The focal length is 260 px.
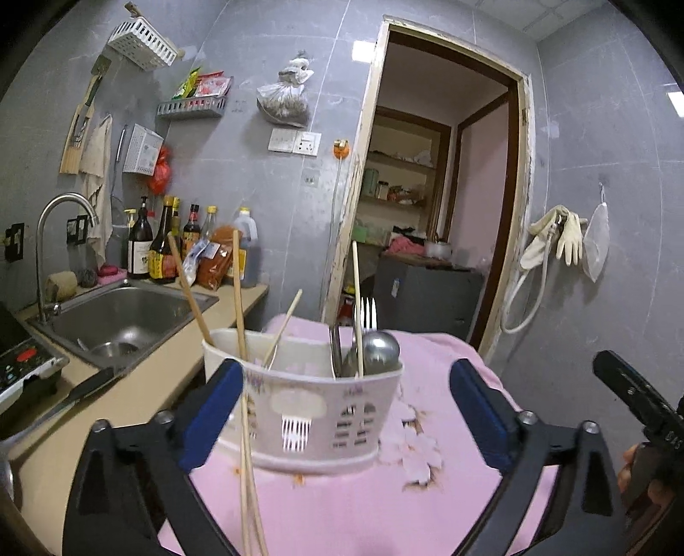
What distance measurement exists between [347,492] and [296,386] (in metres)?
0.133

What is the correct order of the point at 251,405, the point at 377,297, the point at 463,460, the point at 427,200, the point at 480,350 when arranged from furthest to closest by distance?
the point at 427,200 > the point at 377,297 > the point at 480,350 > the point at 463,460 > the point at 251,405

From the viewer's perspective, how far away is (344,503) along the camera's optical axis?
0.190 metres

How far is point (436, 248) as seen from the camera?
1591 millimetres

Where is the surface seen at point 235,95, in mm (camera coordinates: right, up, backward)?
(-399, 710, -713)

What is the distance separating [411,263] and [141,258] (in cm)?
119.0

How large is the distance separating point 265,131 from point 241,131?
0.091 m

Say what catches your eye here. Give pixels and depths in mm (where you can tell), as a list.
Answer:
- steel sink [124, 317]: 559 mm
- fork [368, 310]
- doorway [436, 205]: 2025 mm
- cooker [22, 368]
- pink flowered cloth [385, 505]: 190 mm
- knife [86, 389]

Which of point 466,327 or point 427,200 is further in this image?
point 427,200

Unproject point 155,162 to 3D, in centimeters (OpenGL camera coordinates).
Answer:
(-64.0, 42.8, -64.7)

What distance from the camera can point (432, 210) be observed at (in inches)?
80.52

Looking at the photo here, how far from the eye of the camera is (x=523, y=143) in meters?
0.831

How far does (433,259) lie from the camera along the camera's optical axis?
1.385 meters

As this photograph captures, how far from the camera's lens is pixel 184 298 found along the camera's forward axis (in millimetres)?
609

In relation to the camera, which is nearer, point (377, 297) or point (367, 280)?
point (377, 297)

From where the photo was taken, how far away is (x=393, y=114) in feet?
6.081

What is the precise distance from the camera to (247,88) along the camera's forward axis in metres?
0.709

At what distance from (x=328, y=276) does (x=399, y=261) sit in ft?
2.020
